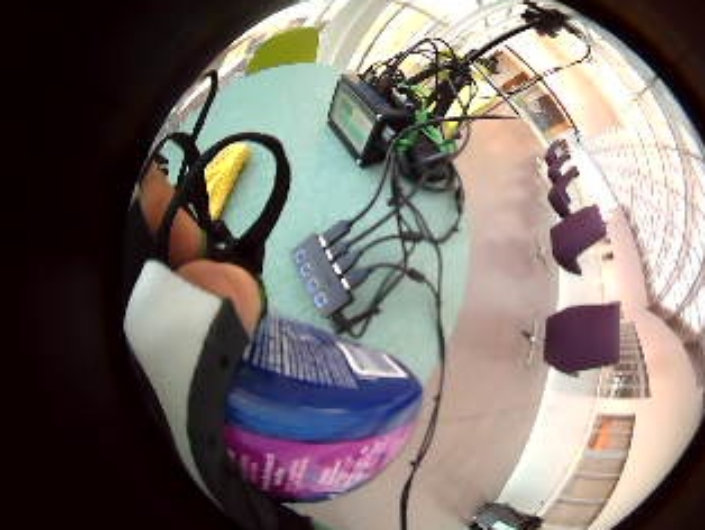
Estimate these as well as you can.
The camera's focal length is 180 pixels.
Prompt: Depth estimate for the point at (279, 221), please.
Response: 0.221 meters

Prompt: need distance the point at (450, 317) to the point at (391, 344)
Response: 0.099 meters

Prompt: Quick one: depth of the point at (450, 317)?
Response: 0.235 meters

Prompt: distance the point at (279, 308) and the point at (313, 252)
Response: 0.075 meters

